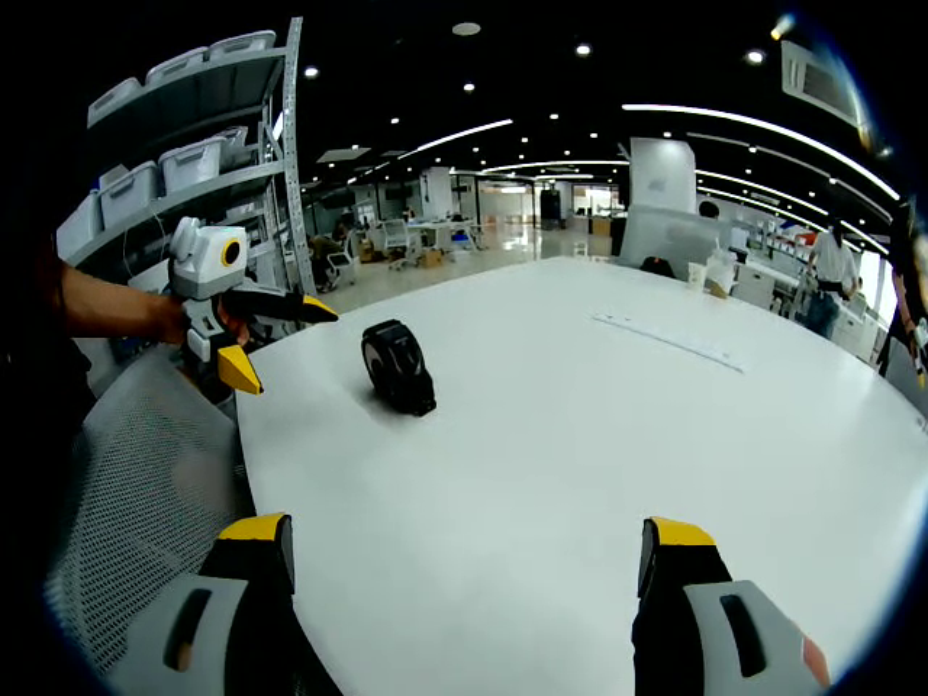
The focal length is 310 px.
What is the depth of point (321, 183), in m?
4.36
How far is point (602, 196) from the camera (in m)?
4.59
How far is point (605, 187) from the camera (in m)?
4.50
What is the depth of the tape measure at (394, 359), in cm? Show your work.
Physical span ≈ 10.1 cm
Edge pixels: (381, 324), (414, 414)
Span in pixels = √((414 - 381)² + (414 - 324)²) = 96 px
Distance from the camera = focal length · physical span / span in pixels = 310 · 10.1 / 96 = 32.6 cm
